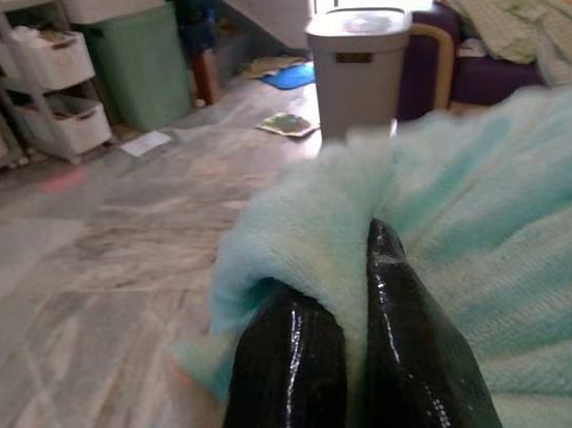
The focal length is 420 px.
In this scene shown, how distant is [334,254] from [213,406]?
0.04 m

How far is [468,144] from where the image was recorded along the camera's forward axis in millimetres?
123

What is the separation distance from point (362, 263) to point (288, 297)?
0.057ft

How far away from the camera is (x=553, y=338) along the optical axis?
0.08 meters

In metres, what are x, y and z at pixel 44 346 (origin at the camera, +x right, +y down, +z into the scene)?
(-0.630, 0.347, 1.134)

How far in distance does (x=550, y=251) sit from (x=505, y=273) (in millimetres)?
11

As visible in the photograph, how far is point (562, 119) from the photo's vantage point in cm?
12.0

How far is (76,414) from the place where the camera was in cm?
97.6

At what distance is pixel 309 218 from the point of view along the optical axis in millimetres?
77

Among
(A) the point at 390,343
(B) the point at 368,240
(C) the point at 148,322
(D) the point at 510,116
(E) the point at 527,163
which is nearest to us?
(A) the point at 390,343

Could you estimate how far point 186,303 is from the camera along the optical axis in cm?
119.6

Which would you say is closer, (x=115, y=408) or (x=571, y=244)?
(x=571, y=244)

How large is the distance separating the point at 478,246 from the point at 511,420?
3.9 centimetres

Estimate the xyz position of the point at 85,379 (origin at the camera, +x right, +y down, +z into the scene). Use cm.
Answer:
(-48.0, 40.0, 104.0)

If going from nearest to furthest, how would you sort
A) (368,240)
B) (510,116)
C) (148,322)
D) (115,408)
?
(368,240)
(510,116)
(115,408)
(148,322)

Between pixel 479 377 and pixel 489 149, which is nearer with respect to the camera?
pixel 479 377

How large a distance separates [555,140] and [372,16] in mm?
1436

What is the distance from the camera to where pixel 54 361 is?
43.05 inches

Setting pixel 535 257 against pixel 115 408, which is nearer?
pixel 535 257

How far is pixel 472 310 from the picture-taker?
89 mm

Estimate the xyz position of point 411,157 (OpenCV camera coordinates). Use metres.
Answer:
(0.036, -0.016, 0.121)

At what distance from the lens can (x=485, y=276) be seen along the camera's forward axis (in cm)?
9.3
